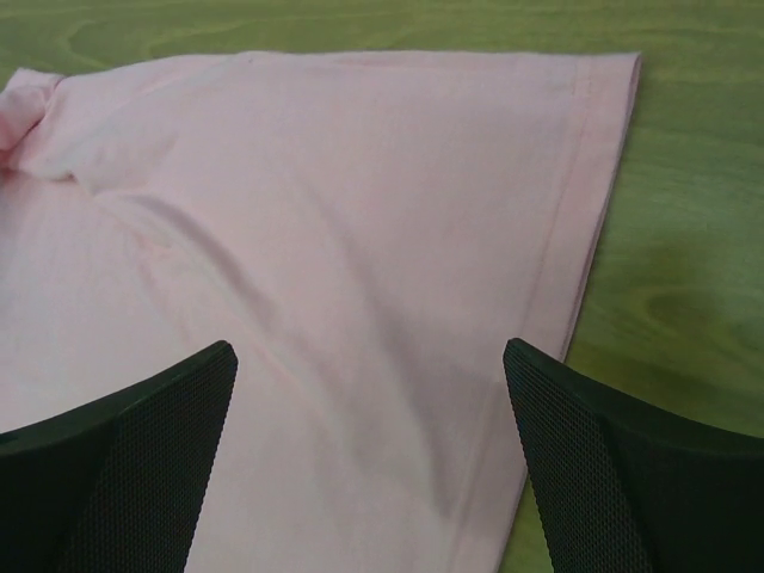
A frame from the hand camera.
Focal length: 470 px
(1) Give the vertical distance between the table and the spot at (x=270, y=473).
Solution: 0.0 centimetres
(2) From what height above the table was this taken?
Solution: 20.0 centimetres
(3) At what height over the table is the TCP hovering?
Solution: 7.2 centimetres
